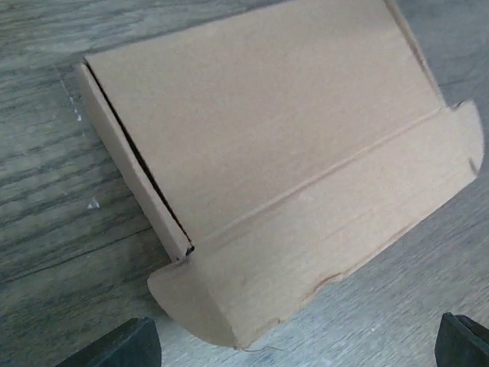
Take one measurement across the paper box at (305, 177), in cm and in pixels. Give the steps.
Actual size ≈ 14.1 cm
Edges: (247, 12), (341, 279)
Size in pixels = √((341 − 247)² + (279 − 12)²) = 283 px
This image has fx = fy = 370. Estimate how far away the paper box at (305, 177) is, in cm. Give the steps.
Depth = focal length × actual size / size in pixels = 370 × 14.1 / 283 = 18.4 cm
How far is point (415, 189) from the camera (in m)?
0.21
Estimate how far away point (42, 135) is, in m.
0.18
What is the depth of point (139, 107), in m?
0.15
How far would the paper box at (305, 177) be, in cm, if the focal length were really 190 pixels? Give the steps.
Depth = focal length × actual size / size in pixels = 190 × 14.1 / 283 = 9.5 cm
